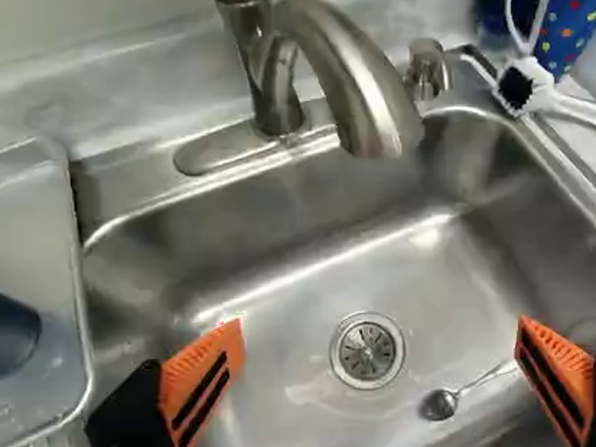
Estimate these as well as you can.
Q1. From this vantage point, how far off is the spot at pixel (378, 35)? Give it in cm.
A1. 46.9

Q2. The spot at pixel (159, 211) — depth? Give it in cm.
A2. 43.3

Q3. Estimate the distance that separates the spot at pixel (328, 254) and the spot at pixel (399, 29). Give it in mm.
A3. 341

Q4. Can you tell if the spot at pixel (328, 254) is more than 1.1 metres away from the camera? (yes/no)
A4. no

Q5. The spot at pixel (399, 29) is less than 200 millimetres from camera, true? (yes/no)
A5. no

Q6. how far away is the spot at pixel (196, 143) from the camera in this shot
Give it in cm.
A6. 45.7

